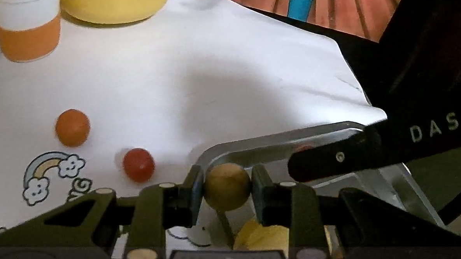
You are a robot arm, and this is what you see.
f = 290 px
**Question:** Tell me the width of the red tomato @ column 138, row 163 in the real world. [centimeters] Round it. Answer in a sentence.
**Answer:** The red tomato @ column 138, row 163 measures 2 centimeters across.

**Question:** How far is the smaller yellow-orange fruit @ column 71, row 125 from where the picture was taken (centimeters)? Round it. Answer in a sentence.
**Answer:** The smaller yellow-orange fruit @ column 71, row 125 is at a depth of 20 centimeters.

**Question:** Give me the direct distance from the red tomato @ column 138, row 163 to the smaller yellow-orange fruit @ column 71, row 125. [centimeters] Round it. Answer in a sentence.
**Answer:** The red tomato @ column 138, row 163 and the smaller yellow-orange fruit @ column 71, row 125 sit about 6 centimeters from each other.

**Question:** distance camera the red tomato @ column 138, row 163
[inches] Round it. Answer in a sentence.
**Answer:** From the lens, the red tomato @ column 138, row 163 is about 8 inches away.

